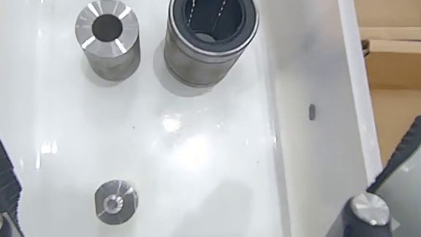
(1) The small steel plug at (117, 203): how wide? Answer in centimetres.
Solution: 2.4 centimetres
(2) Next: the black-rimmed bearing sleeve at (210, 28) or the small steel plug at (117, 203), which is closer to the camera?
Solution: the small steel plug
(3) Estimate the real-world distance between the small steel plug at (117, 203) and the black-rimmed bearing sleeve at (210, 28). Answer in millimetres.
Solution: 126 millimetres
